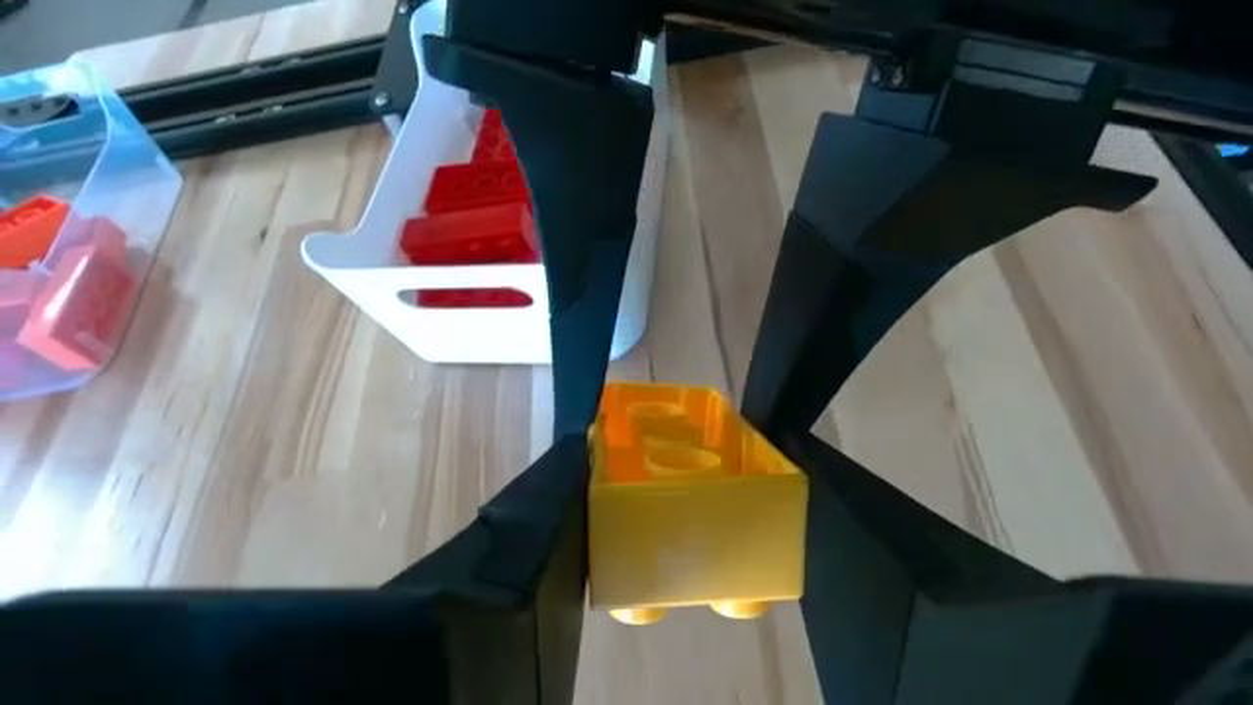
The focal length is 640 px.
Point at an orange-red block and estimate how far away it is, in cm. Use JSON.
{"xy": [71, 331], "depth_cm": 34.2}
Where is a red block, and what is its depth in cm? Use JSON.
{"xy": [484, 235], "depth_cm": 30.5}
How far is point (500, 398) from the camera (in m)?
0.30
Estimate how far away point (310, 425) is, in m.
0.32
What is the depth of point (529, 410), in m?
0.30
